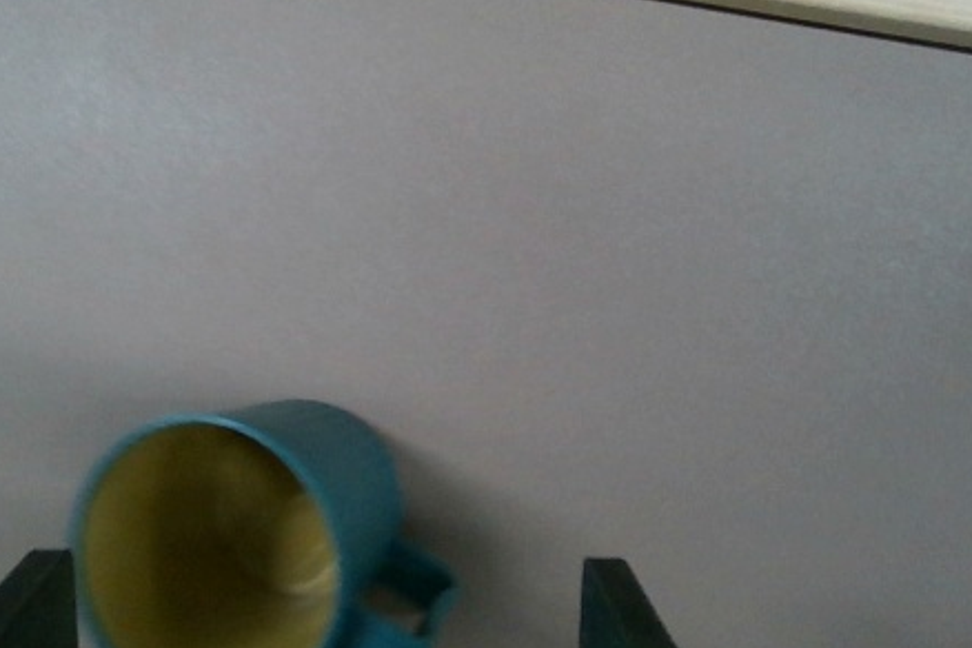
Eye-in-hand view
### After spinning the image a half circle, would the cup lie right or left of centre?
right

### Pushed sideways the long way to the frame's border, which border does the cup hit, right or left?
right

